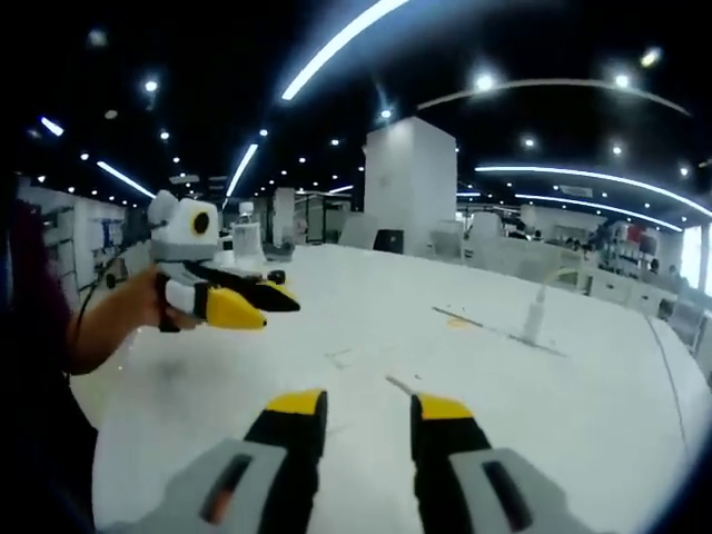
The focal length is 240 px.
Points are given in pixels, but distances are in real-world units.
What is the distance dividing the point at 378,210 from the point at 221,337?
3362mm

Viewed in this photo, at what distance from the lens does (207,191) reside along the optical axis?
4.690 meters

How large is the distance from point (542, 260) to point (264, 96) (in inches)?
136.83

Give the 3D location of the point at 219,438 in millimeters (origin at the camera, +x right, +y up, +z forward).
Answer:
(-125, -134, 138)

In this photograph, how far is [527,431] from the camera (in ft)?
0.478

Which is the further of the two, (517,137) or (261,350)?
(517,137)

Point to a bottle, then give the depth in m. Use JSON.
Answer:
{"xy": [248, 239], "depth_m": 0.423}

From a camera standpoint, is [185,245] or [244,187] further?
[244,187]

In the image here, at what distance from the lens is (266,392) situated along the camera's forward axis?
0.694 feet

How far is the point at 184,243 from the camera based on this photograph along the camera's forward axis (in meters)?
0.178

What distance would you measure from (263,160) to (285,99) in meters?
2.434

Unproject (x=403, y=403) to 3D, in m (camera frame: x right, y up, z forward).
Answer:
(0.037, -0.119, 0.208)

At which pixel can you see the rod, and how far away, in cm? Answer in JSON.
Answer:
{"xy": [398, 384], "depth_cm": 23.8}

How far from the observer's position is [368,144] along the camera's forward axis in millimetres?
3402

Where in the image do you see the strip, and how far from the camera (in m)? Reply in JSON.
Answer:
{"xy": [461, 318], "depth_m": 0.413}

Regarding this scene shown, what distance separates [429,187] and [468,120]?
52.67 inches

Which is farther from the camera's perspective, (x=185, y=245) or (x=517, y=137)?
(x=517, y=137)

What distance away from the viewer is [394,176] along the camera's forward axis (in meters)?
3.073

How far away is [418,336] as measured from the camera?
13.76 inches

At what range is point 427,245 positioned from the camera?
309.5 centimetres
